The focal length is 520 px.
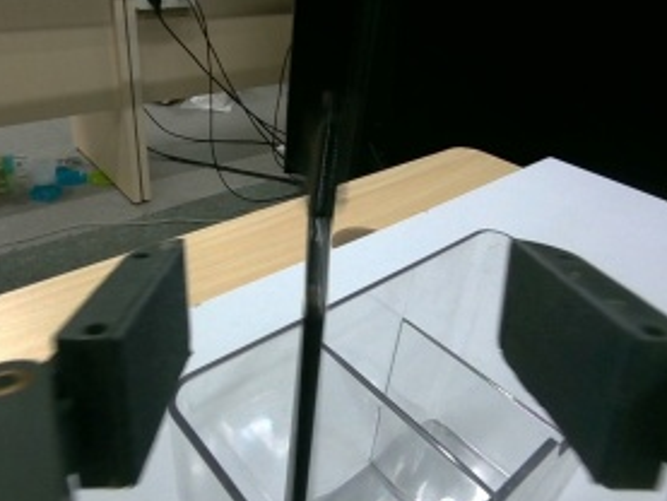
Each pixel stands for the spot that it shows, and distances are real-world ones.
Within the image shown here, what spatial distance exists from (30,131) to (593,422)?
232.1cm

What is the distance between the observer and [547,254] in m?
0.095

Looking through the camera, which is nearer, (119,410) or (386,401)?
(119,410)

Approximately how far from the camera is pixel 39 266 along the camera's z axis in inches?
53.72

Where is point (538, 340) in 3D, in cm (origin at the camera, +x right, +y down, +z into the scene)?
(3.5, 1.6, 9.3)

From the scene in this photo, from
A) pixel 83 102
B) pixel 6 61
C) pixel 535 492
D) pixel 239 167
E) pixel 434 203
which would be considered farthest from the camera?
pixel 239 167

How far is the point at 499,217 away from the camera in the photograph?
412mm

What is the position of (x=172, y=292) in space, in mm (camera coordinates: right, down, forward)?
(-28, 7, 88)

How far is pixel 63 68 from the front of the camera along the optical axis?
1.282 metres

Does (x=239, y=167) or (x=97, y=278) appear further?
(x=239, y=167)

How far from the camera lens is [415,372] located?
0.176 metres

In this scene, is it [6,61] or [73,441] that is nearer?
[73,441]

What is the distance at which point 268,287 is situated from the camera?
308 mm

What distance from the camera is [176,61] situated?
4.779 ft

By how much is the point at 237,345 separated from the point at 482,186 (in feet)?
1.050

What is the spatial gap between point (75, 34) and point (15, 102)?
0.228 meters

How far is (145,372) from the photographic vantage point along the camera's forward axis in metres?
0.074

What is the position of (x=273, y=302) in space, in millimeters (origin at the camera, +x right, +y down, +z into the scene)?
(-35, 29, 299)

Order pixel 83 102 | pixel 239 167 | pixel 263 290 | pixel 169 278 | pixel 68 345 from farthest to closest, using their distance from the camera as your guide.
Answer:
pixel 239 167
pixel 83 102
pixel 263 290
pixel 169 278
pixel 68 345

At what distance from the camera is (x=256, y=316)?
0.287 metres

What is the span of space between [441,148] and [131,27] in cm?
85.8

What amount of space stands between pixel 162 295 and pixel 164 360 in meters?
0.011

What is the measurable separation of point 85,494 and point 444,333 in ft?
0.485
